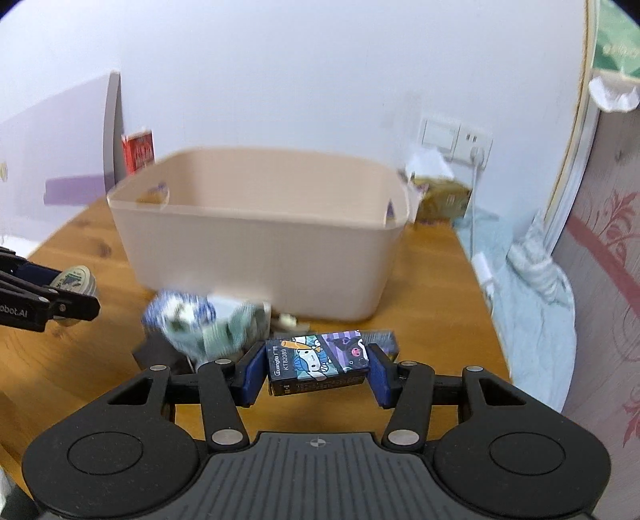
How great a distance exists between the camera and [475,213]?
0.628 metres

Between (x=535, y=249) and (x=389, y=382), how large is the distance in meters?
0.613

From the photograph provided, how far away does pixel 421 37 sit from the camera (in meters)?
0.432

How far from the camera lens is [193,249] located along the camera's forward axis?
0.238 meters

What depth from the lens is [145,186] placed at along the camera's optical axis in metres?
0.302

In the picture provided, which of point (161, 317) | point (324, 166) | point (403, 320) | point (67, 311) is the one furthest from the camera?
point (324, 166)

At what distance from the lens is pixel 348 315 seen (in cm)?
27.9

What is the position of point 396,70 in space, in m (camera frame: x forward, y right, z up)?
(0.491, 0.164, 0.436)

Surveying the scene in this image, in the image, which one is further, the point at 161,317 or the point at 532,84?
the point at 532,84

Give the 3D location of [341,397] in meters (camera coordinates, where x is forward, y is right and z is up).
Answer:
(0.231, 0.020, -0.094)

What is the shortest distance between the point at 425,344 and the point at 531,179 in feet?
1.938

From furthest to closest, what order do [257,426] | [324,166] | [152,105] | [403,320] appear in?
[152,105], [324,166], [403,320], [257,426]

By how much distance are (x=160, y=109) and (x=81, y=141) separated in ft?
0.883

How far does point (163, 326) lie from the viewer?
0.653 feet

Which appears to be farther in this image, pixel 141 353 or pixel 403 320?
pixel 403 320

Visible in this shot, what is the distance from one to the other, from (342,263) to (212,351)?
119 mm

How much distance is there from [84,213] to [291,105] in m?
0.495

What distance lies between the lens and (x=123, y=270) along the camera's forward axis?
0.332m

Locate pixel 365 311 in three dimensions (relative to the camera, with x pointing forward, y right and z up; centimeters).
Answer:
(28.1, 4.6, -2.8)

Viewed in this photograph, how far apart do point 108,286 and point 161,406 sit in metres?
0.325

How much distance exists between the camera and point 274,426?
0.206m

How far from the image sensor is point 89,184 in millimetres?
633

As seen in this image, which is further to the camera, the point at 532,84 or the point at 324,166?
the point at 532,84
